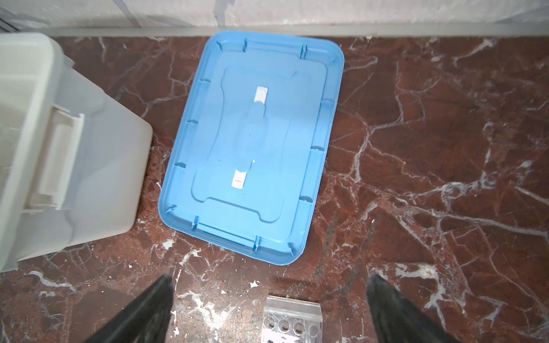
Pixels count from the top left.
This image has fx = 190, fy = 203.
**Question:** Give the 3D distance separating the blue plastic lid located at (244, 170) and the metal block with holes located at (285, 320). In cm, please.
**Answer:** approximately 20.3 centimetres

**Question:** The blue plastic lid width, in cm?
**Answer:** approximately 25.1 centimetres

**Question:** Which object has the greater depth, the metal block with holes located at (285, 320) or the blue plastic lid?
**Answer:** the blue plastic lid

